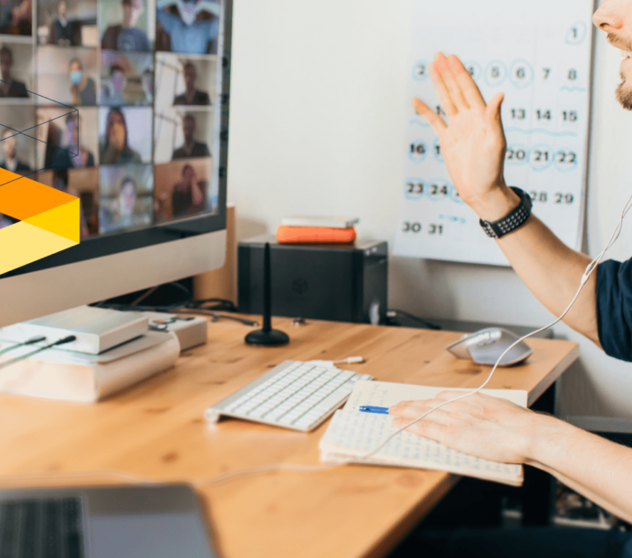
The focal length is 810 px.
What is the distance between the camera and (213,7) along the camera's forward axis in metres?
0.91

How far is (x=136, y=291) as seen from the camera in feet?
3.13

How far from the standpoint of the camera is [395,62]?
150 centimetres

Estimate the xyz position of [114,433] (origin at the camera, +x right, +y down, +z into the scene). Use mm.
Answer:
(-156, 120, 650)

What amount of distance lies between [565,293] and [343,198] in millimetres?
673

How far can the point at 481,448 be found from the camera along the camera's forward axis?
689mm

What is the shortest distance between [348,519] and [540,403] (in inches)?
21.7

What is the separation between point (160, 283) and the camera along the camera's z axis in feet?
2.99

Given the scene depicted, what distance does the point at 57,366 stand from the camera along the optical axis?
2.44ft

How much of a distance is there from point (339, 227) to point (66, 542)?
3.08ft

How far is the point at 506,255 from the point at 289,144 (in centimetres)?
73

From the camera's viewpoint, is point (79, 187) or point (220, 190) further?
point (220, 190)

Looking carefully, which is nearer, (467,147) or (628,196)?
(467,147)

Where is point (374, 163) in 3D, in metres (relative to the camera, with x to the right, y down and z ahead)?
(0.11, -0.22, 1.56)

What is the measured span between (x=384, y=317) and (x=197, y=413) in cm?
72

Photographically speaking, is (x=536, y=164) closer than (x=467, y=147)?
No

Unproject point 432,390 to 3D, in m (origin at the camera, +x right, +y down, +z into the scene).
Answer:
(0.12, 0.12, 0.85)

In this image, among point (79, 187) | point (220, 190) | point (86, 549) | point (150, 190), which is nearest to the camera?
point (86, 549)

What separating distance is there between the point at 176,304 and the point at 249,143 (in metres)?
0.55

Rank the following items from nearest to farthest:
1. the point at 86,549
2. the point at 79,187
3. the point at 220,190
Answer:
the point at 86,549 → the point at 79,187 → the point at 220,190

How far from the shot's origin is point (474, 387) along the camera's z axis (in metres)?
0.90

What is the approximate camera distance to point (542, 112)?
1.39 metres

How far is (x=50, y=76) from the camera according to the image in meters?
0.64
